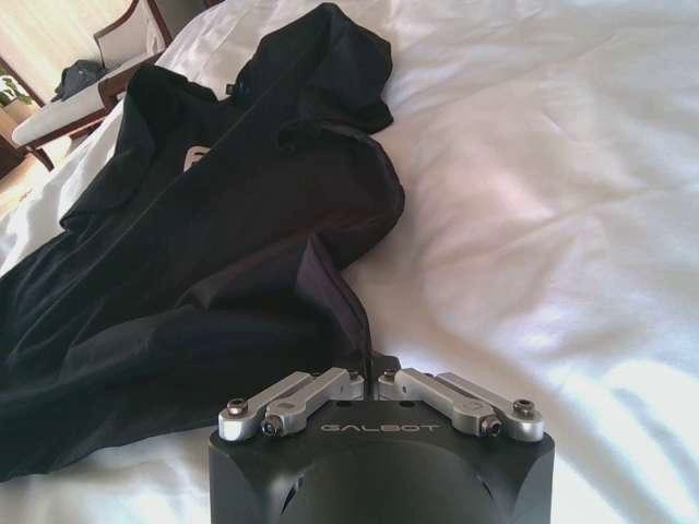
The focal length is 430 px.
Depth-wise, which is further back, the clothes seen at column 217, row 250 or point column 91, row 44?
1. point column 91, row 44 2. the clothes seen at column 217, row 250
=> 1. point column 91, row 44
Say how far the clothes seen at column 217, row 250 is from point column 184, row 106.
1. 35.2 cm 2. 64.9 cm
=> 1. 35.2 cm
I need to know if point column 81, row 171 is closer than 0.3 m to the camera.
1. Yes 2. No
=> 2. No
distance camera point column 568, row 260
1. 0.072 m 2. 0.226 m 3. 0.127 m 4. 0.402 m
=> 2. 0.226 m
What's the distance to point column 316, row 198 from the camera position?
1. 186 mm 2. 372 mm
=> 2. 372 mm
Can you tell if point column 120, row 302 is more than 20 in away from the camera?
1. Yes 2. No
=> 2. No
